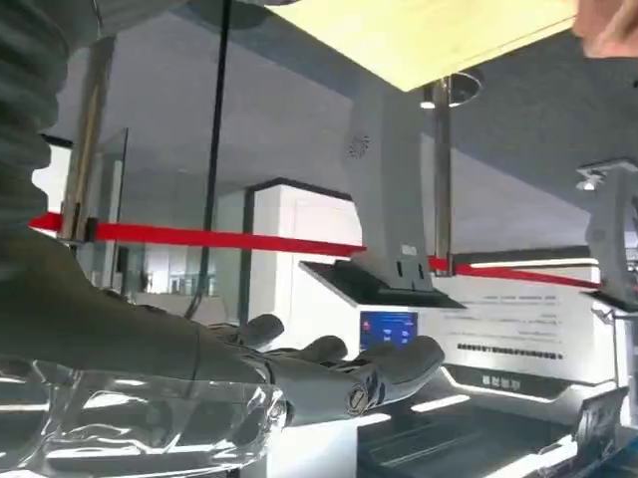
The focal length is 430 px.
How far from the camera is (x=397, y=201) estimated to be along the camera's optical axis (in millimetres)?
1307

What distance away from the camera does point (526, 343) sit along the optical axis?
21.683ft

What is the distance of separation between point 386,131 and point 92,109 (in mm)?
827

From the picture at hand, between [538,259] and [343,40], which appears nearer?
[343,40]

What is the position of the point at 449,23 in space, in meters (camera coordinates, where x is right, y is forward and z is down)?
(0.132, 0.431, -0.219)

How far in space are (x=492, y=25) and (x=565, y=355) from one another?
7.041m

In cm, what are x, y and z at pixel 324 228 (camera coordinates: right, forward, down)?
(5.3, 375.1, -9.0)

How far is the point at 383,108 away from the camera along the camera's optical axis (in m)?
1.341

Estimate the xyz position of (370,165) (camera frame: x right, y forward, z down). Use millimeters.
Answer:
(162, 1346, -229)

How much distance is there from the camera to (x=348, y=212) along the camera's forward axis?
3902mm

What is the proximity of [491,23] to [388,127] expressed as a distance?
92.8 cm

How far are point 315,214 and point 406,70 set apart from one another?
3166 mm

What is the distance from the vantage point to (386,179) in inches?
51.20

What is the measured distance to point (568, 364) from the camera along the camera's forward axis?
618.6cm

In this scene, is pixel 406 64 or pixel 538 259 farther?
pixel 538 259

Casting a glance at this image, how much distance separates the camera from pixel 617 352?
18.858 ft

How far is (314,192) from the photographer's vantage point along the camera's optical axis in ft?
12.035

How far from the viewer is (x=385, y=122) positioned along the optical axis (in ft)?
4.389

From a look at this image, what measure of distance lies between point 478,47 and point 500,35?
0.027 meters

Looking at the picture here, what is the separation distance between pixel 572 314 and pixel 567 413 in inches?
57.87
